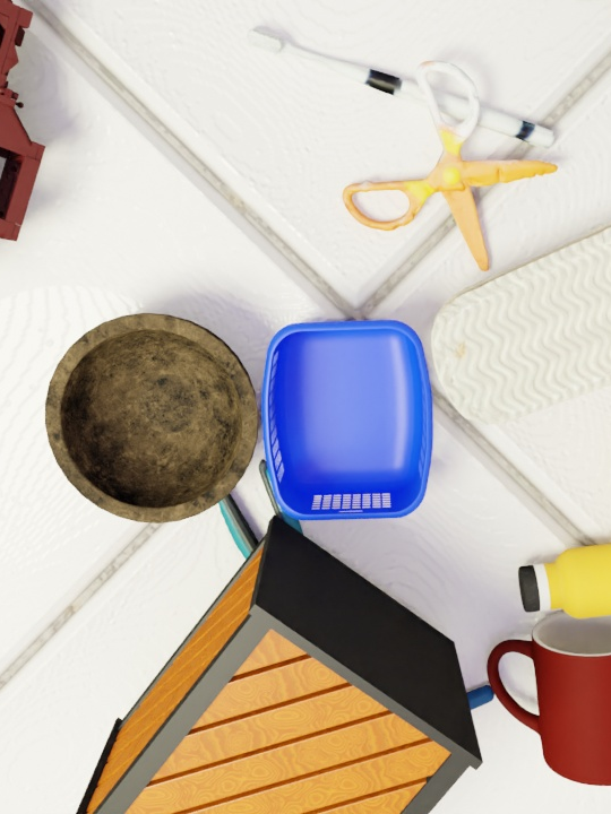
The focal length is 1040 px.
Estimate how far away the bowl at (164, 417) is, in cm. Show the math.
Edge pixels: (45, 417), (258, 417)
True span across the line of sight: about 12.6 cm
Apparent span = 258 - 45 = 213 px
Distance from the camera = focal length * true span / apparent span = 1040 * 12.6 / 213 = 61.5 cm
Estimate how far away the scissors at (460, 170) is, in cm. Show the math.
Edge pixels: (465, 71), (368, 228)
True span across the line of sight: about 10.6 cm
Apparent span = sqrt((465 - 368)^2 + (228 - 71)^2) = 185 px
Distance from the camera = focal length * true span / apparent span = 1040 * 10.6 / 185 = 59.6 cm
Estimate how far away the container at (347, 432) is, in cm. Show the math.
Edge pixels: (347, 321), (347, 519)
True span across the line of sight: about 11.7 cm
Apparent span = 519 - 321 = 198 px
Distance from the camera = focal length * true span / apparent span = 1040 * 11.7 / 198 = 61.5 cm
